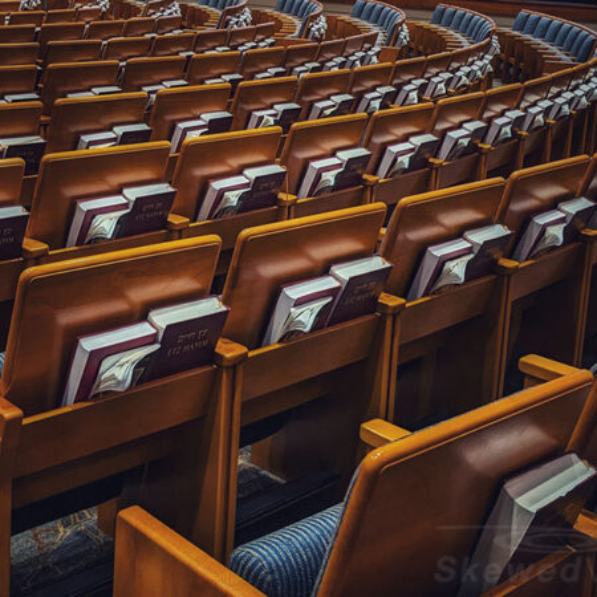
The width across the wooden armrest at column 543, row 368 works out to 0.06 metres.
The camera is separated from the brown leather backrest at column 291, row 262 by 4.00 metres.
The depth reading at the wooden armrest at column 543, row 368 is 4.00 metres.
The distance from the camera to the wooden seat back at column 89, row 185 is 4.69 metres.
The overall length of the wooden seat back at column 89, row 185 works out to 0.50 metres.
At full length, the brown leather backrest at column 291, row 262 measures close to 0.54 metres.
